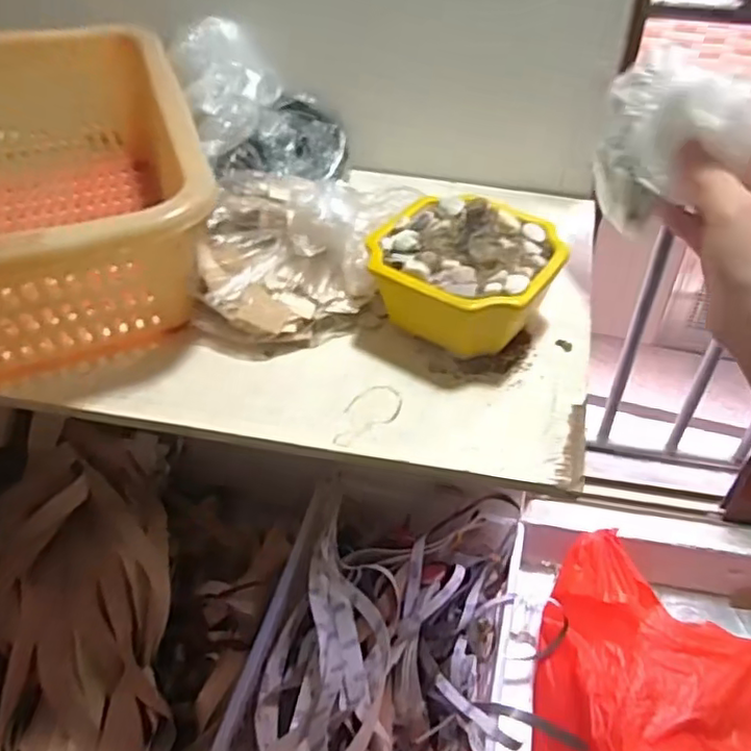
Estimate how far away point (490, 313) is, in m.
0.357
